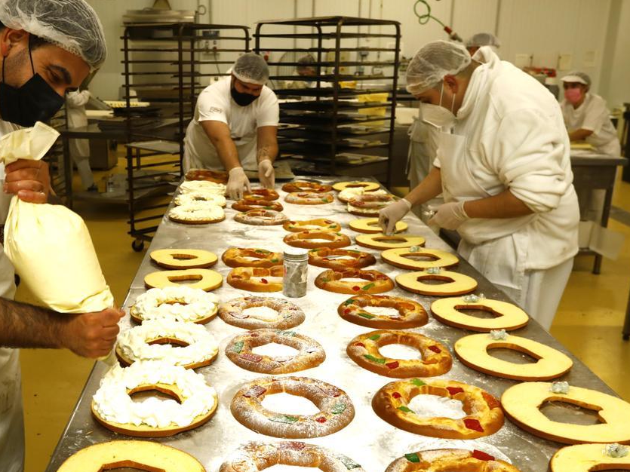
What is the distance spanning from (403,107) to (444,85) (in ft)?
21.2

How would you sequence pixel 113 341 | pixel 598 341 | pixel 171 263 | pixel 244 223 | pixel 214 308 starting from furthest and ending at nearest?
pixel 598 341 → pixel 244 223 → pixel 171 263 → pixel 214 308 → pixel 113 341

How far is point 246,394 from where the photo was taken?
1537 mm

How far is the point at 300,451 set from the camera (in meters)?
1.34

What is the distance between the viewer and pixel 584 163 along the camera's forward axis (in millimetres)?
5314

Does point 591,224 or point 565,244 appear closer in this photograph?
point 565,244

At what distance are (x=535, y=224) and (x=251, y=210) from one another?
1.44 m

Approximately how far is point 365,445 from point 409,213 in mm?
2278

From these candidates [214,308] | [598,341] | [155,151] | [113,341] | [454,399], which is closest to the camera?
[113,341]

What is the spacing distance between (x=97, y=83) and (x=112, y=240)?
604 cm

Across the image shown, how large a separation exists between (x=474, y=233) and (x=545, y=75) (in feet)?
27.3

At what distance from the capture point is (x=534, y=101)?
2.56 meters

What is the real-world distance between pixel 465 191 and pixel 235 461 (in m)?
1.87

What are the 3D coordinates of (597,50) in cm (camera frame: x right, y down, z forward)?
(488, -322, 1113)

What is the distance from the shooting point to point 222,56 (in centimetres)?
1069

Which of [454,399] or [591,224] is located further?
[591,224]

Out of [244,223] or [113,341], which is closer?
[113,341]

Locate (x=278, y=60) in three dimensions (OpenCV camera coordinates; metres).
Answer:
(-0.62, -2.92, 10.31)

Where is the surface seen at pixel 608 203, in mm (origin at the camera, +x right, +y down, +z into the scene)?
(2570, -281, 5647)

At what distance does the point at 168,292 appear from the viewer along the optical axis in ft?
6.79

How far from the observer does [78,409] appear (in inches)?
57.5

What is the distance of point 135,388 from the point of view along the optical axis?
1509 millimetres

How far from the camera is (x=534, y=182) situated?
98.9 inches
